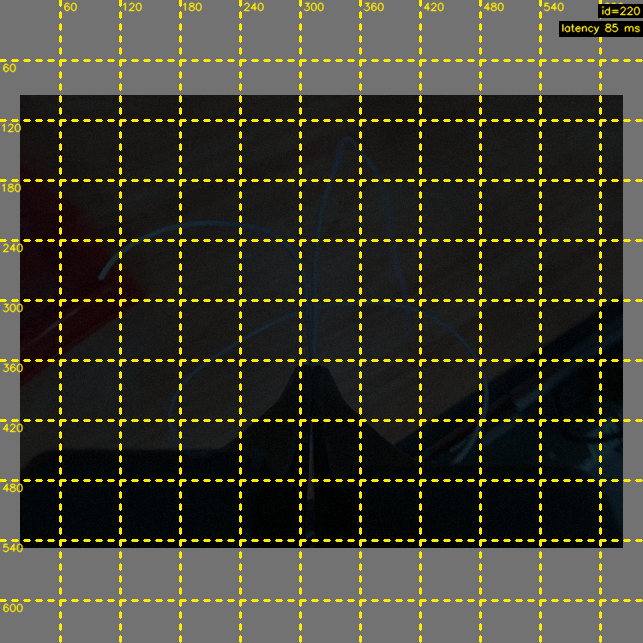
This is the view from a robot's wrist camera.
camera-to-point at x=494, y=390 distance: 419 mm.
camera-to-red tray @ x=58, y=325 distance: 240 mm.
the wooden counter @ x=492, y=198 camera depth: 395 mm.
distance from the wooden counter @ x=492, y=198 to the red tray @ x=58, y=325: 377 mm.
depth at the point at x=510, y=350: 421 mm.
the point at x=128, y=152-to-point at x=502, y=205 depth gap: 116 mm.
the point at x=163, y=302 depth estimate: 301 mm.
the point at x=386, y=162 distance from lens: 354 mm.
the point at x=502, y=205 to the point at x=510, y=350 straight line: 146 mm.
